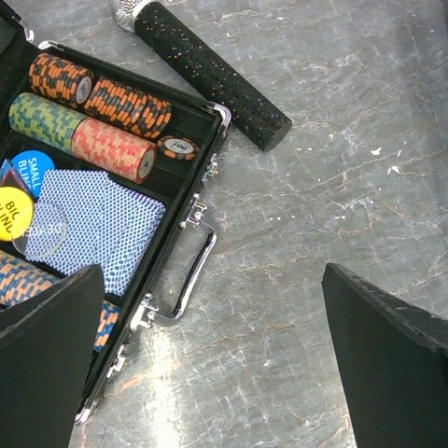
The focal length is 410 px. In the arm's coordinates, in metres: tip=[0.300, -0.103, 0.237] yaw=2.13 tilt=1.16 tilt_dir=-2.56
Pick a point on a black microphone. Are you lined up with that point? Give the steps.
Black microphone: at (144, 18)
Spot straight below the gripper: (226, 314)
Error right in the picture ≈ -0.078 m
Error up in the picture ≈ 0.279 m
Picture right, in the arm's axes = (cos(yaw), sin(yaw)) = (cos(2.13), sin(2.13)) = (-0.531, 0.848)
Picture up, in the arm's axes = (-sin(yaw), cos(yaw)) = (-0.848, -0.531)
Move = error right × picture right + error up × picture up = -0.078 × (-0.531, 0.848) + 0.279 × (-0.848, -0.531) = (-0.195, -0.214) m
New position = tip + move = (0.300, -0.103) + (-0.195, -0.214) = (0.105, -0.317) m
Distance to move = √((-0.195)² + (-0.214)²) = 0.290 m
Lined up (within 0.02 m)? 0.290 ≥ 0.02, so no
